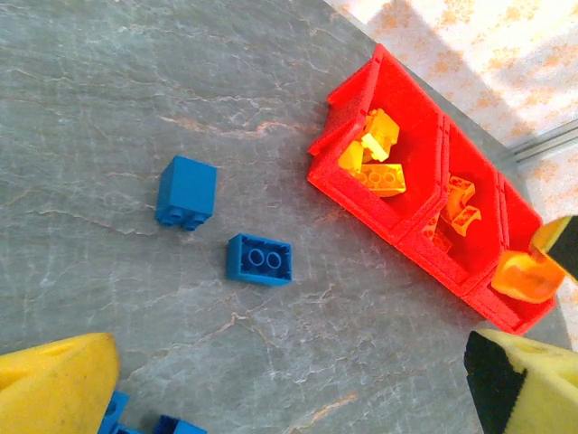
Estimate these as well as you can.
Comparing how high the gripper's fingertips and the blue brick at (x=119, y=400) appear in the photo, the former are higher.
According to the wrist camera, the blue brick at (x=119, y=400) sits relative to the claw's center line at 85 millimetres down.
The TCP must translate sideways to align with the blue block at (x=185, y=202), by 70 millimetres to the left.
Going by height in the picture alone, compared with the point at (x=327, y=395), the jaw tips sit higher.
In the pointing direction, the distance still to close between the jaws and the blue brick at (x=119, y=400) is 47 millimetres.
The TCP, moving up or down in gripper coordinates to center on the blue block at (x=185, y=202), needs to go 23 millimetres down.
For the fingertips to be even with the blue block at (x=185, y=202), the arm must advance 149 millimetres.
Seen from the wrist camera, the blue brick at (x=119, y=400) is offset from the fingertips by 84 millimetres to the left.
